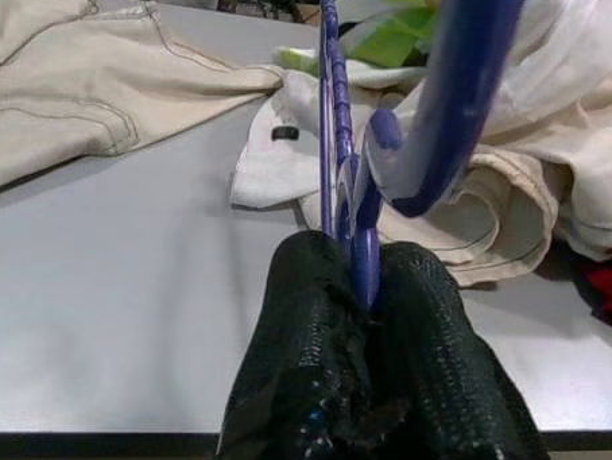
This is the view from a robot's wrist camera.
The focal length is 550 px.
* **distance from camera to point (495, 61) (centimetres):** 6.0
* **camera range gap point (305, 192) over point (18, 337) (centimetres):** 11.5
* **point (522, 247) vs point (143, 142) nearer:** point (522, 247)
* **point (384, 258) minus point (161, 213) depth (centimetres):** -25.6
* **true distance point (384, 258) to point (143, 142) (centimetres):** 35.6
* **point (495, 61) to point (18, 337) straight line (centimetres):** 24.7
